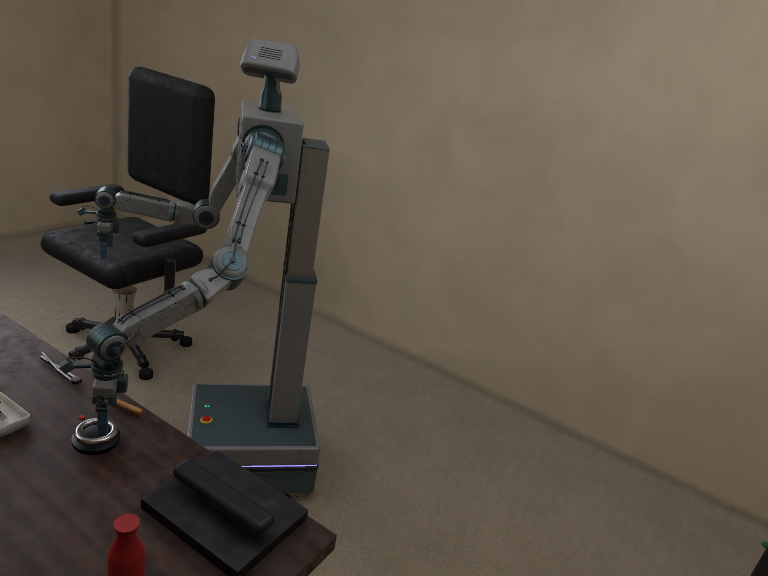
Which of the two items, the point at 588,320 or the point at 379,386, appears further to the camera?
the point at 379,386

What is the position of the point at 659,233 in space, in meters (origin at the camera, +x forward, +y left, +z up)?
(2.788, -1.251, 0.247)

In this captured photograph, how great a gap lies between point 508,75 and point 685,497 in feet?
7.226

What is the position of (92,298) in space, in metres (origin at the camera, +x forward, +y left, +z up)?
(3.683, 1.749, -0.063)

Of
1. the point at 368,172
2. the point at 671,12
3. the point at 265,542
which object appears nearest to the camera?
the point at 265,542

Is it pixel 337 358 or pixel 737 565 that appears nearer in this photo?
pixel 737 565

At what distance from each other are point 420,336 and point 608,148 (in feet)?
4.874

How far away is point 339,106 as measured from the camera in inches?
138.83

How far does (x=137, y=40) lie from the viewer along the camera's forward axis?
427.1 cm

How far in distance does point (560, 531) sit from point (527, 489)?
9.88 inches

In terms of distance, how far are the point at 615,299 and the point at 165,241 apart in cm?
213.7

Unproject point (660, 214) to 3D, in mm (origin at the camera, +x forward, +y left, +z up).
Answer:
(2765, -1245, 331)

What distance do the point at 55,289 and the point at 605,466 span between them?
10.738ft

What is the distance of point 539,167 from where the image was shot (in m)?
3.002

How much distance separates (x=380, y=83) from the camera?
10.981ft

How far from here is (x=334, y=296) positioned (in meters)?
3.918

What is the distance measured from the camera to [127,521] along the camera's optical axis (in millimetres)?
1153

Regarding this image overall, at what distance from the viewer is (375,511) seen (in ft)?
8.252

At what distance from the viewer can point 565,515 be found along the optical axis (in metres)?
2.691

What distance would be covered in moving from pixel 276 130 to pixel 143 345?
6.179ft

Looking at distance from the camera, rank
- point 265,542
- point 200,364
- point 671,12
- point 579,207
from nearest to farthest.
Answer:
point 265,542
point 671,12
point 579,207
point 200,364

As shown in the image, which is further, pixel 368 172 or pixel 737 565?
pixel 368 172

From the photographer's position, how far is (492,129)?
307.8 centimetres
